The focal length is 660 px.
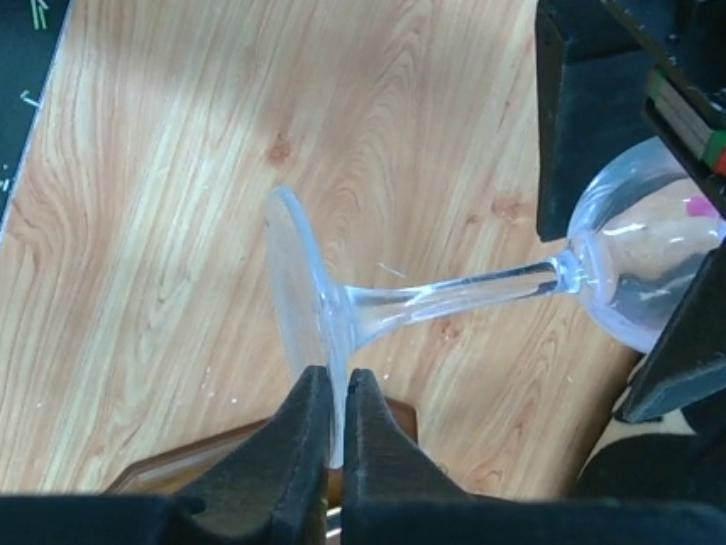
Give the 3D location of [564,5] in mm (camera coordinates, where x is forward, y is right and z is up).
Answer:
(184, 56, 74)

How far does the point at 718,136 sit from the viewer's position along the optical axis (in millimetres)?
128

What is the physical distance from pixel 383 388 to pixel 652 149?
276mm

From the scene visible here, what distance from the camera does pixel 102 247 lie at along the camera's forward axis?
0.325 m

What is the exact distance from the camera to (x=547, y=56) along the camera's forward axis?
0.621 ft

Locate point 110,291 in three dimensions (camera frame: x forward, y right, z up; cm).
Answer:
(33.1, -12.7, -1.0)

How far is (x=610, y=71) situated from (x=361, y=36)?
0.211m

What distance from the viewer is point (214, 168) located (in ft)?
1.126

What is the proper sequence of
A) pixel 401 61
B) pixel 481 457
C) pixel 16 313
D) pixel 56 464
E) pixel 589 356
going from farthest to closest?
pixel 589 356 > pixel 481 457 > pixel 401 61 > pixel 56 464 > pixel 16 313

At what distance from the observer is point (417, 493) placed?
0.079 m

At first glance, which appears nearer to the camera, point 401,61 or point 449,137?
point 401,61

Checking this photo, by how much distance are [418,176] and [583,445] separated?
29.2 cm

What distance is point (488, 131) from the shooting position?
0.423 meters

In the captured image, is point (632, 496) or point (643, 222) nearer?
point (643, 222)

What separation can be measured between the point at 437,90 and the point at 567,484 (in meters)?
0.353

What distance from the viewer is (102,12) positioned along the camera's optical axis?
302 mm

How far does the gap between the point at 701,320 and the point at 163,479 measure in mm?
297

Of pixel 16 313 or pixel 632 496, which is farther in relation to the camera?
pixel 632 496

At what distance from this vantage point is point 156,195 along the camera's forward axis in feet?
1.090

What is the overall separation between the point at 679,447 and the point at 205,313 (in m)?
0.329

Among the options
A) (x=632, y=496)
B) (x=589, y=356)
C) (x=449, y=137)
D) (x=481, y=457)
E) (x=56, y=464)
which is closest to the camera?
(x=56, y=464)

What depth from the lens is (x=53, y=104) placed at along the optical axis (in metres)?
0.300

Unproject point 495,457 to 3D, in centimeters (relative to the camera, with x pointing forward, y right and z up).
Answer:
(49.8, 10.1, -14.2)
